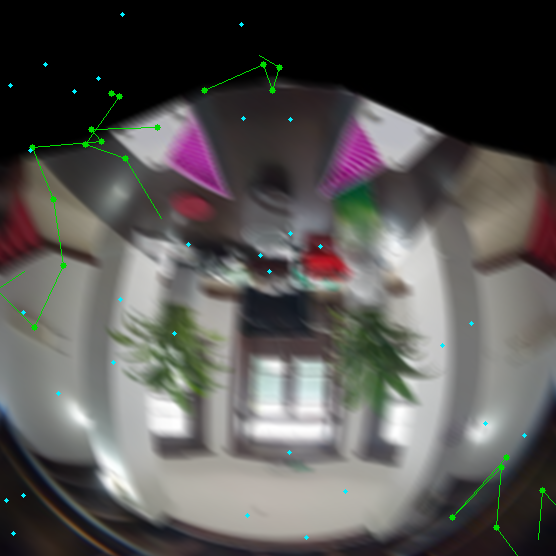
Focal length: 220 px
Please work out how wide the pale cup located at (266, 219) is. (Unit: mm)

83

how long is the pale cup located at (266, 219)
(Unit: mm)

120

